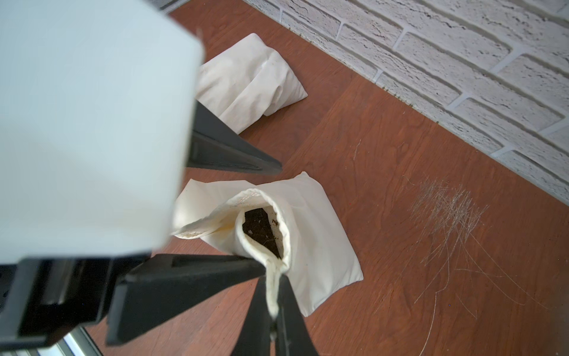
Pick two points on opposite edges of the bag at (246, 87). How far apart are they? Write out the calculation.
Real span ≈ 14.5 cm
Edge pixels: (223, 51), (263, 114)
Span in the image = √((263 − 223)² + (114 − 51)²) = 75 px
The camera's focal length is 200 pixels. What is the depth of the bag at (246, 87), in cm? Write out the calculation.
Depth = focal length × real span / span in the image = 200 × 14.5 / 75 = 38.7 cm
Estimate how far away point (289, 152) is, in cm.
42.4
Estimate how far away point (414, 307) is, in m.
0.330
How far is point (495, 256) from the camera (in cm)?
36.8
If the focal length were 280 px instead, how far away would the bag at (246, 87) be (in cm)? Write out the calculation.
Depth = focal length × real span / span in the image = 280 × 14.5 / 75 = 54.1 cm
